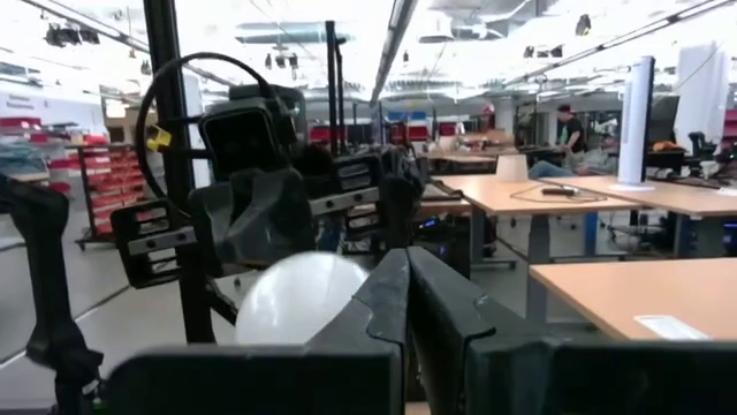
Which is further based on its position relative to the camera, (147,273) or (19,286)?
(19,286)

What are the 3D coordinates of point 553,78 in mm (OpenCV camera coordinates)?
(2359, -1580, 4691)

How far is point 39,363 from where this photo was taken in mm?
619

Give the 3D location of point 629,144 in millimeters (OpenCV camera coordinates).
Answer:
(1733, -390, 2440)

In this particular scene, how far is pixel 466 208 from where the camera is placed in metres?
2.060

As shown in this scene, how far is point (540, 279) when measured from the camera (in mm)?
1052

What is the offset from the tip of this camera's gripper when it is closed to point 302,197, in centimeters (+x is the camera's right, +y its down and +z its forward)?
(-5.1, -2.2, 12.4)

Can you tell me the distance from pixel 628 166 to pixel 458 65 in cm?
274.7

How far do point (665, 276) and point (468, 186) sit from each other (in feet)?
5.266

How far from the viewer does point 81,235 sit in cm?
374.4

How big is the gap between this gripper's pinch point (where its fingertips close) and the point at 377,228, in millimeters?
154

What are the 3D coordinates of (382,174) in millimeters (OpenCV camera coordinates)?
(11, -20, 260)

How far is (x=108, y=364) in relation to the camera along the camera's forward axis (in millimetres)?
1921

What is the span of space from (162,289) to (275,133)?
3.093 m

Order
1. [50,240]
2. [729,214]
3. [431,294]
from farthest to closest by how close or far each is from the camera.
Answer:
[729,214] → [50,240] → [431,294]

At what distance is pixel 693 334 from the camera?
0.698m

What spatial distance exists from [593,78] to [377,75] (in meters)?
2.727

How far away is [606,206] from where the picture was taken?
1.816 m

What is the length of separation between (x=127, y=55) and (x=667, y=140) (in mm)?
5562

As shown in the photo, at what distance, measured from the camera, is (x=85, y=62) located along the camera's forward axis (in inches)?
162.51

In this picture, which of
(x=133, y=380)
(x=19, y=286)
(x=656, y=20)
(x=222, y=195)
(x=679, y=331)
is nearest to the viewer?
(x=133, y=380)

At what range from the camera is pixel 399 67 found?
15.372ft

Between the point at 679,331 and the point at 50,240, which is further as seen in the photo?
the point at 679,331

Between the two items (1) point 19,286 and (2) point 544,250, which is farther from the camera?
(1) point 19,286

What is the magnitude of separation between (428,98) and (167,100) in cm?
453.2

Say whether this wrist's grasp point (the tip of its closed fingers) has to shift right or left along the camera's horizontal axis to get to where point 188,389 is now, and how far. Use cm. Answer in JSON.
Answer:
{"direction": "left", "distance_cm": 2.7}

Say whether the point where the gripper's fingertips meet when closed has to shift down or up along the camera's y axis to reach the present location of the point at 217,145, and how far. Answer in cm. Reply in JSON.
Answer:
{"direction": "up", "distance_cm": 5.7}
